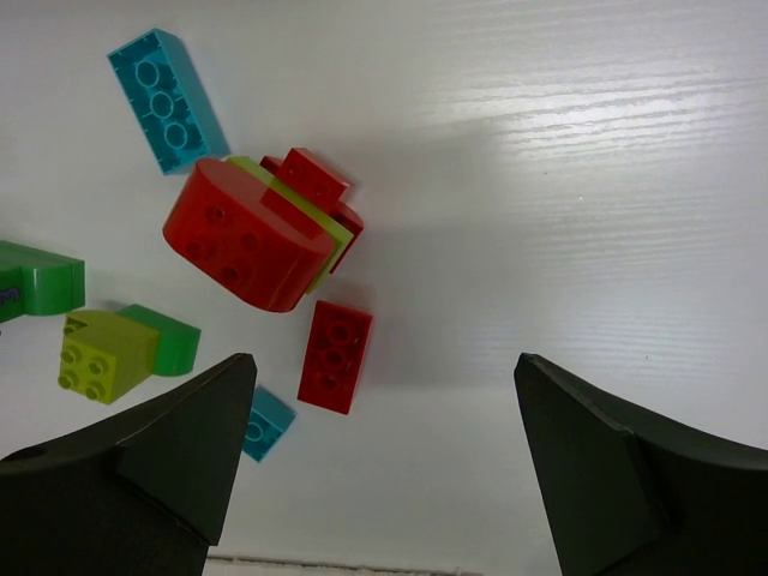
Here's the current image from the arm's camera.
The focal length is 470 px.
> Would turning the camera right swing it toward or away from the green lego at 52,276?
away from
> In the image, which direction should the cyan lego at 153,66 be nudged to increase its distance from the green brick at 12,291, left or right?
right
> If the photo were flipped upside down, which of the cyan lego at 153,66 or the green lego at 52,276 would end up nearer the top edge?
the green lego
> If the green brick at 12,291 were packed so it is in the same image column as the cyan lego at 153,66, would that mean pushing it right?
yes
